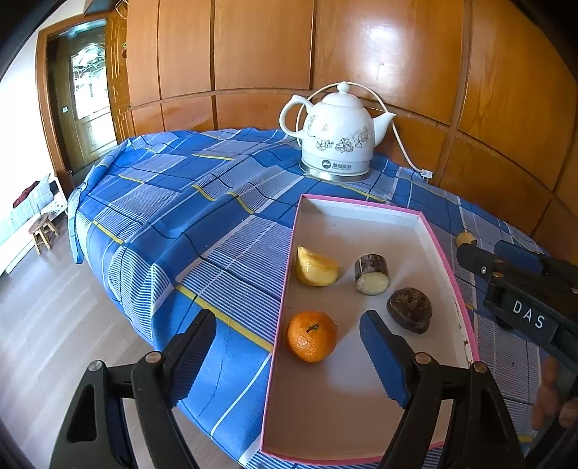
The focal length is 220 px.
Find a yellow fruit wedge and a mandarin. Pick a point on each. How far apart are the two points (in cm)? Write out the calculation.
Yellow fruit wedge: at (318, 267), depth ≈ 21.2 cm
Mandarin: at (311, 336), depth ≈ 15.3 cm
Offset across the image ≈ 4.8 cm
Depth offset = 21.2 − 15.3 = 5.9 cm
Distance = √(offset across the image² + depth offset²) = √(4.8² + 5.9²) = 7.6 cm
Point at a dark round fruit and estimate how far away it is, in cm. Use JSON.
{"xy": [410, 310], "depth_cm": 17.6}
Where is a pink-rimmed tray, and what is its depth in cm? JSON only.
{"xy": [336, 404], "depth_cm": 14.2}
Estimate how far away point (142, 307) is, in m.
0.20
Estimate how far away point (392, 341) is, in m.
0.08
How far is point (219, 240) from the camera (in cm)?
27.8
